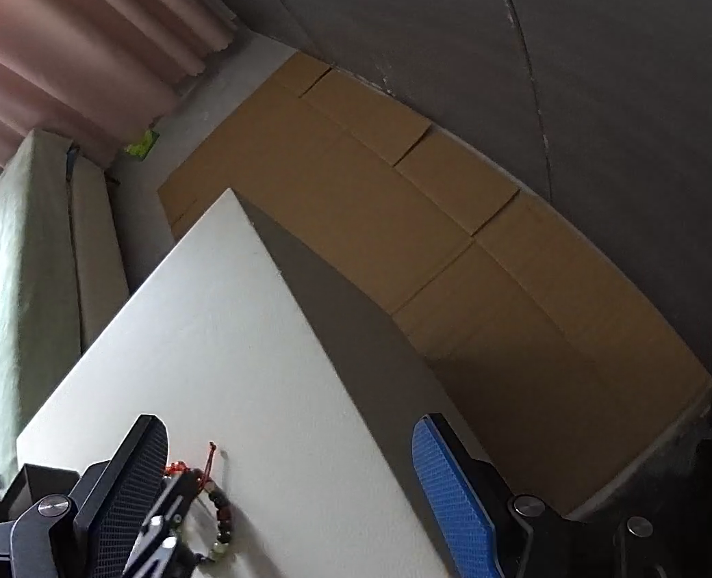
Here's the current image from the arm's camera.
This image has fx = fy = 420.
### depth from camera for the spot at (107, 248)
In cm, please. Leave out the unit.
102.3

### How far off is the spot at (213, 295) from the spot at (107, 248), in cm? Leave out the unit.
93.7

### At what distance from the camera does the spot at (602, 139) appear, in cm? Leave out the unit.
39.5

### Report the depth value at the spot at (552, 276). In cm, please. Leave out the unit.
61.8

### Which is at a greater distance from the camera, the spot at (81, 503) or the spot at (128, 360)?
spot at (128, 360)

### The spot at (213, 295) is how far from the camera, in cm? Leave out the unit.
29.5

### What depth does the camera see the spot at (474, 297) at, in cm? Leave out the unit.
66.7

